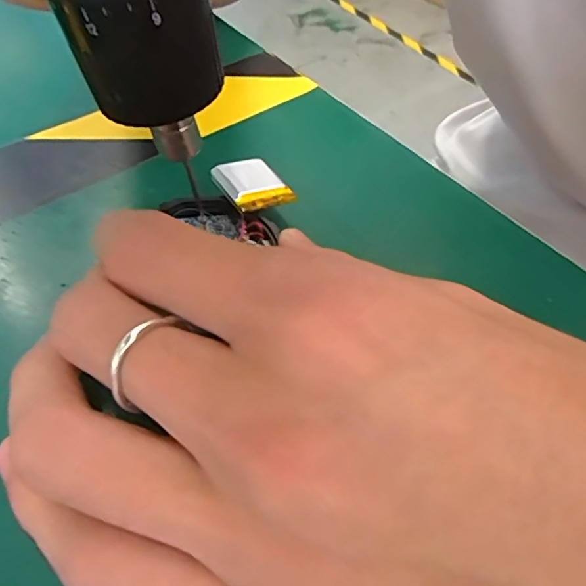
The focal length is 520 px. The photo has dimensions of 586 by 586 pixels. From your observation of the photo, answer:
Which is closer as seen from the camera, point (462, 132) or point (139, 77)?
point (139, 77)

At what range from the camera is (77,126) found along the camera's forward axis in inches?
8.20

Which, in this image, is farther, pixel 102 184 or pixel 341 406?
pixel 102 184

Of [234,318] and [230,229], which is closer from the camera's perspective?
[234,318]

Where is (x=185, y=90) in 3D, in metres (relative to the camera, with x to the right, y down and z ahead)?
(-0.026, -0.048, 0.125)

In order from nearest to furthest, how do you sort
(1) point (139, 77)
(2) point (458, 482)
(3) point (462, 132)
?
(2) point (458, 482)
(1) point (139, 77)
(3) point (462, 132)

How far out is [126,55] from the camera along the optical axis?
0.12 meters

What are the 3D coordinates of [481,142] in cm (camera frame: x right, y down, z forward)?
(15.8, -12.6, 43.9)

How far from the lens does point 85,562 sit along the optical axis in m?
0.09

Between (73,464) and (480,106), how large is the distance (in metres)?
0.49

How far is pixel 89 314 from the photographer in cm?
10.0

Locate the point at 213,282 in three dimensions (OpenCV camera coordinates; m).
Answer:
(-0.014, -0.002, 0.090)

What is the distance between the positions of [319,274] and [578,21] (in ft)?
0.83

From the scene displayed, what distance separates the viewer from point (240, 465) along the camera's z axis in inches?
3.08

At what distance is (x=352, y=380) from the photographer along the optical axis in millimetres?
79

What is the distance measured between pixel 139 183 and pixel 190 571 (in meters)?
0.14

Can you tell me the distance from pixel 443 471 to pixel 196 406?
40 mm

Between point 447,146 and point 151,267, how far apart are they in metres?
0.44

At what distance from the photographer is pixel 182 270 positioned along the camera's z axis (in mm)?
96

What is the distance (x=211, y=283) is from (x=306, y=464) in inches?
1.34

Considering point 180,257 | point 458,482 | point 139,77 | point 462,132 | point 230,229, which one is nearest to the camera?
point 458,482

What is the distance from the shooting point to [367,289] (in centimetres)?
8.2

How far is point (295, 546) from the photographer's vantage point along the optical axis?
8.1 centimetres
